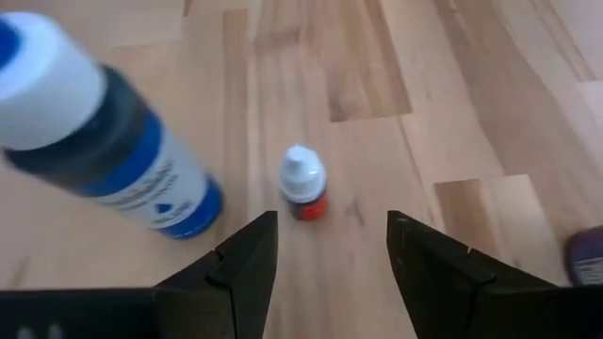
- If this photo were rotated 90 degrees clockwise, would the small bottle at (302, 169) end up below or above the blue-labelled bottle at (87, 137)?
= below
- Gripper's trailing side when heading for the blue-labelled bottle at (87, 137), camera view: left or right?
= right
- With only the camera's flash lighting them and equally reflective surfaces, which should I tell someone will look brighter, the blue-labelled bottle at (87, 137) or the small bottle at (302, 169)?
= the blue-labelled bottle
